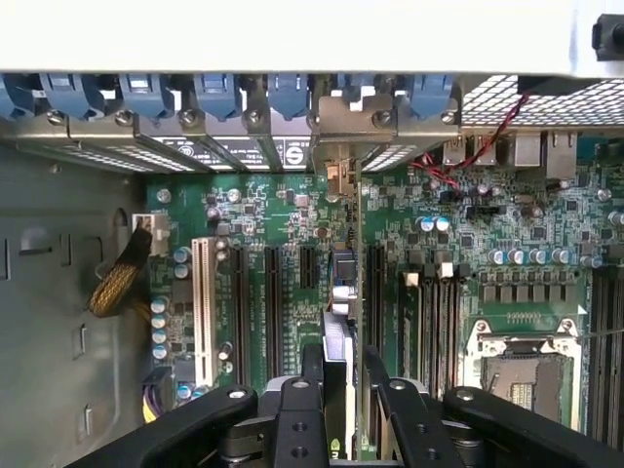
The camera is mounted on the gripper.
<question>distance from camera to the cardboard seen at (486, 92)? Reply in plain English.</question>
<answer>No cardboard in view, so I can't say.</answer>
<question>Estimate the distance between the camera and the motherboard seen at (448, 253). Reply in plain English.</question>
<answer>9.1 inches or so.</answer>
